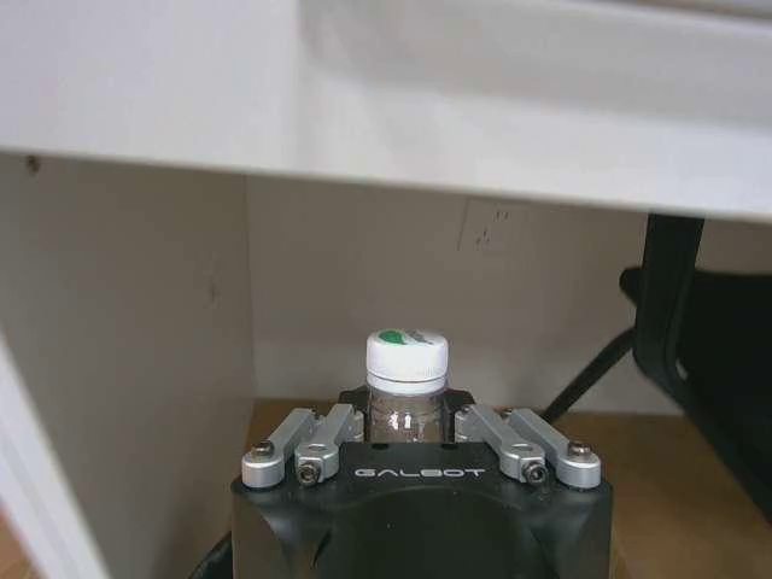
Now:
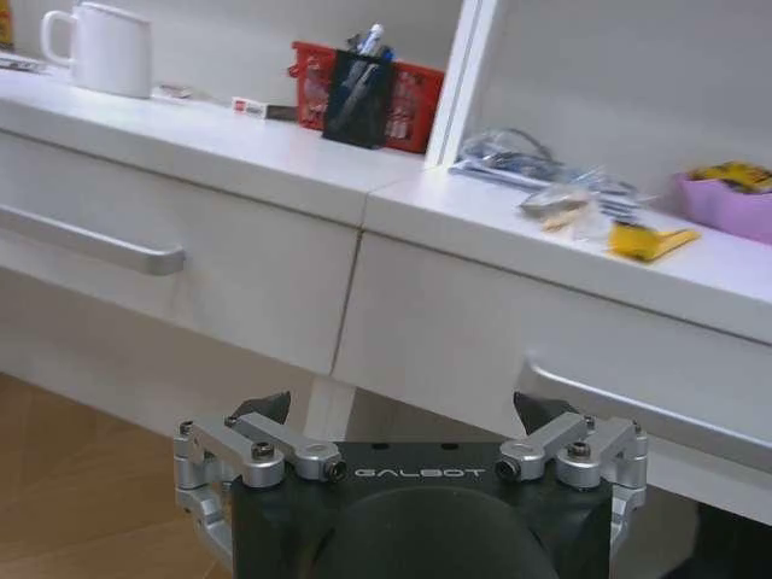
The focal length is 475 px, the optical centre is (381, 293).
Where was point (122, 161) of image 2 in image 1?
out of view
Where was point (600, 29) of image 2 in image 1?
out of view
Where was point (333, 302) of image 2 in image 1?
out of view
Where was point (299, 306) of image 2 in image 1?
out of view
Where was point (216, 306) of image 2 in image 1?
out of view
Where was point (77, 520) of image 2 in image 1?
out of view
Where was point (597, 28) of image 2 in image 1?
out of view
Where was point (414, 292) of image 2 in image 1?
out of view
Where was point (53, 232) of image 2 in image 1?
out of view
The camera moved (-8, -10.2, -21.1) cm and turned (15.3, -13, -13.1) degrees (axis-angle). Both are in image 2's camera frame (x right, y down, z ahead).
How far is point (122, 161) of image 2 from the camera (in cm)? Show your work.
Match in image 1: out of view, so can't triangulate
Estimated depth ~ 36.9 cm
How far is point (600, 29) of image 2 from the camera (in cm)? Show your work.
Match in image 1: out of view, so can't triangulate
Estimated depth ~ 70.0 cm
